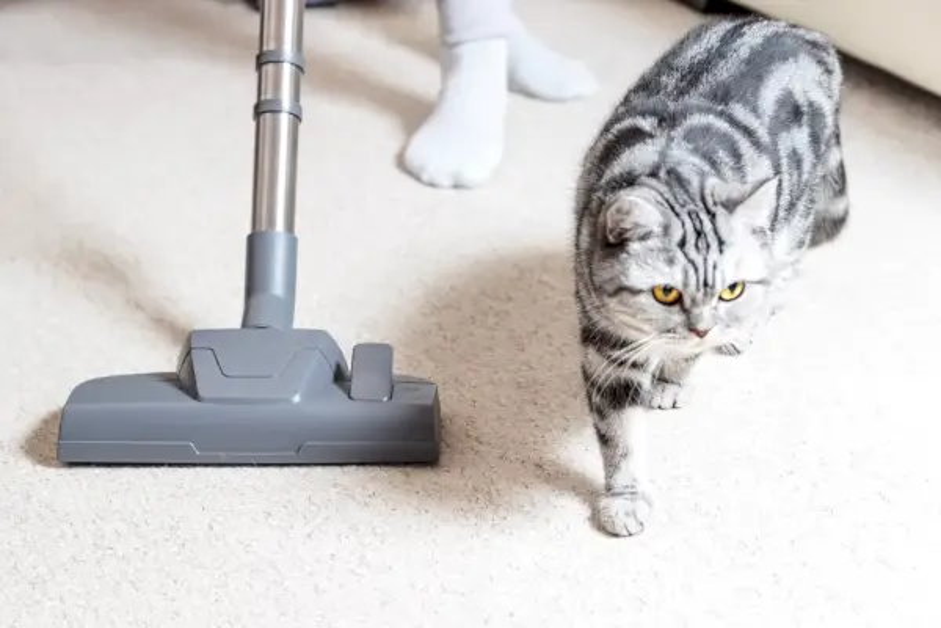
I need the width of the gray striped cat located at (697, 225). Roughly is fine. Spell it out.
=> sixteen centimetres
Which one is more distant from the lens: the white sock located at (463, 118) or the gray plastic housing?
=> the white sock
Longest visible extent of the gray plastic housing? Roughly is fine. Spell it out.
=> twenty-seven centimetres
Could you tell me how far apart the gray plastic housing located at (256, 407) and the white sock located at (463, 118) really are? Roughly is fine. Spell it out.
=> fifty-one centimetres
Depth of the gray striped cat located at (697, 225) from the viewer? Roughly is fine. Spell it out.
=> one hundred twenty-four centimetres
